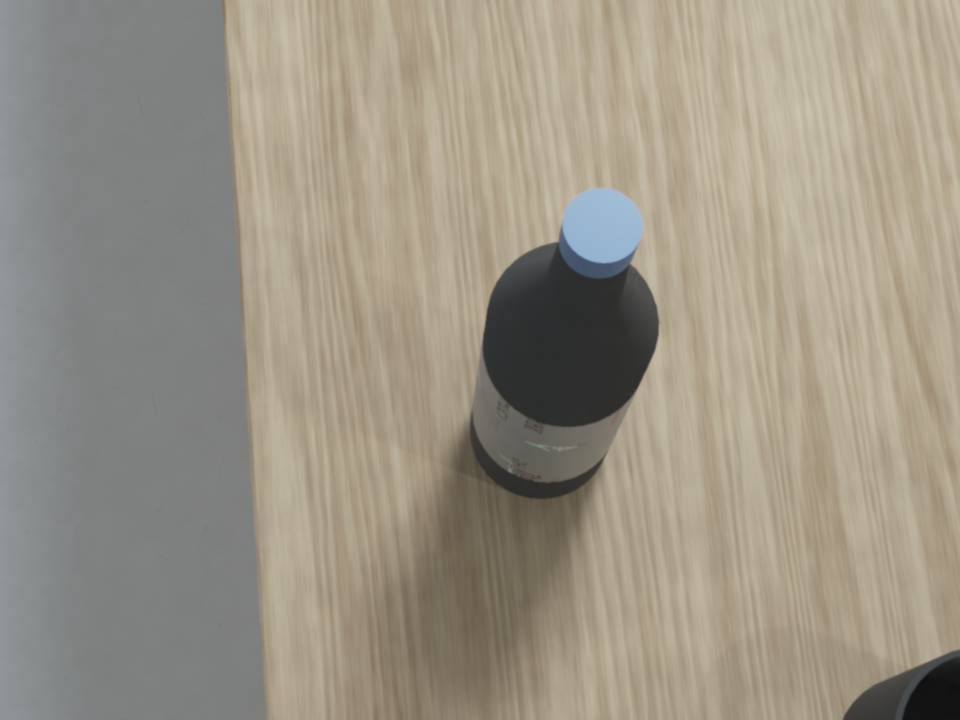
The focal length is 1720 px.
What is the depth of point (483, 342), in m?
0.78
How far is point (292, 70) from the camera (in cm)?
98.5
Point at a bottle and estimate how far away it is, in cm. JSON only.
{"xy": [564, 351], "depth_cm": 71.4}
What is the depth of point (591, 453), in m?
0.84
